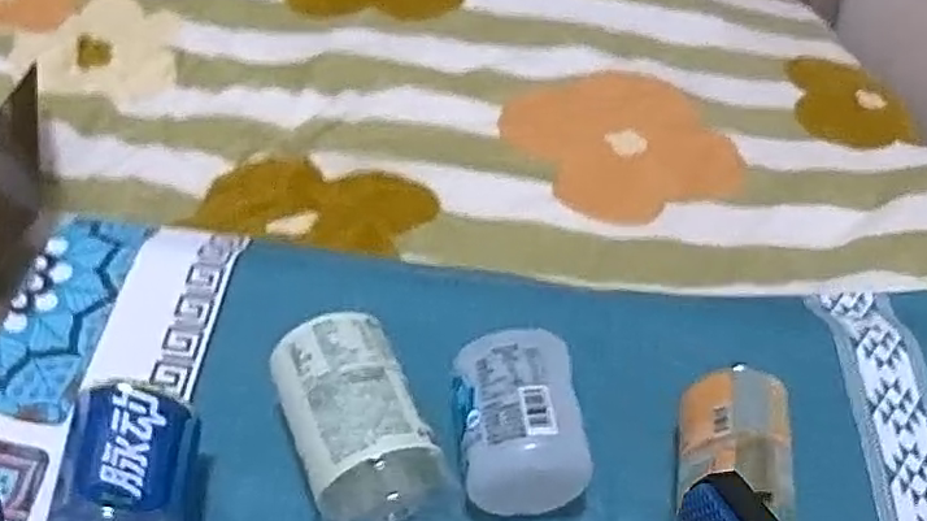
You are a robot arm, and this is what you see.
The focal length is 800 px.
<question>If the blue-labelled cup near (126, 495) were moved slightly leftward in the frame, would it get farther from the grey-white cup near (519, 426) in the image?</question>
<answer>yes</answer>
<question>Turned a quarter turn counterclockwise, would the blue-labelled cup near (126, 495) sit above the grey-white cup near (519, 426) in the picture?</question>
<answer>no</answer>
<question>Sweeping your eyes across from the left edge, would the orange-labelled cup near (736, 430) be seen before or after the midpoint?</question>
<answer>after</answer>
<question>To push the orange-labelled cup near (736, 430) out of the shot without it ever being centred, should the camera turn left or right?</question>
<answer>left</answer>
